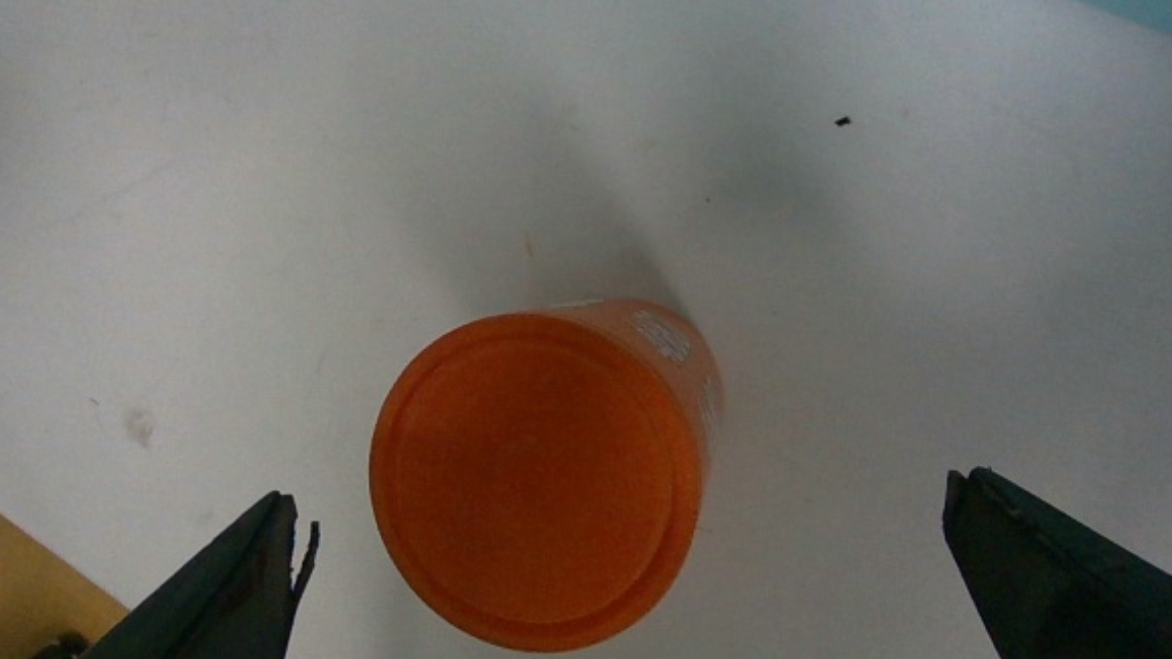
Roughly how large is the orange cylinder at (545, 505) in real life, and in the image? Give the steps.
Physical size ≈ 4.4 cm
Edges: (545, 311), (545, 649)
Apparent size = 649 − 311 = 338 px
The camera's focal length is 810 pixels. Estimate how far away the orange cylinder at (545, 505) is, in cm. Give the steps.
Distance from the camera = focal length × physical size / apparent size = 810 × 4.4 / 338 = 10.5 cm
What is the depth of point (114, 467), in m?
0.22
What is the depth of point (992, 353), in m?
0.16
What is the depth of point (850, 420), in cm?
16.8
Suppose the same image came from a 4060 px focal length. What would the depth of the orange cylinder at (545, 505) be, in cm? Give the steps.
Distance from the camera = focal length × physical size / apparent size = 4060 × 4.4 / 338 = 52.9 cm
